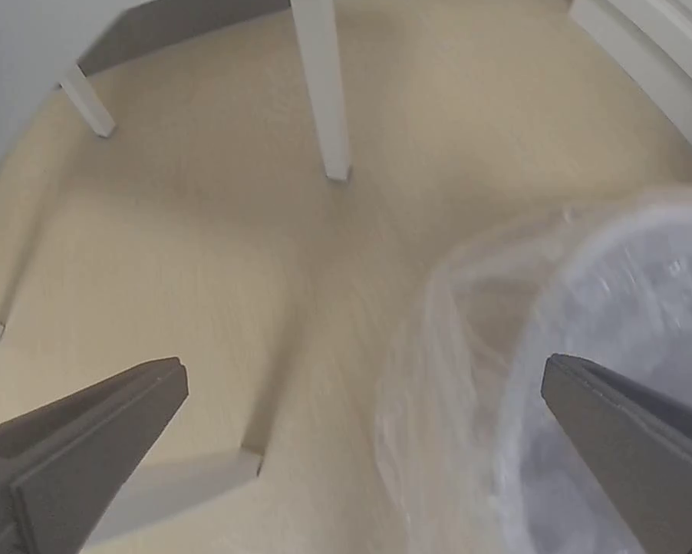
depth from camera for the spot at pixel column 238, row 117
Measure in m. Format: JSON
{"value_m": 0.508}

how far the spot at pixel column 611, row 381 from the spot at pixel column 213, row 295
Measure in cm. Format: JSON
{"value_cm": 40.8}

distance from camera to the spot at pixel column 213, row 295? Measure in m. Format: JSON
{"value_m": 0.431}

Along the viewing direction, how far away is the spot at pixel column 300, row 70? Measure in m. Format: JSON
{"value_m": 0.532}

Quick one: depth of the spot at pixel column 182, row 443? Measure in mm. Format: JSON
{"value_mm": 383}

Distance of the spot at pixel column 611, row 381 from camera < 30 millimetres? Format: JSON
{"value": false}

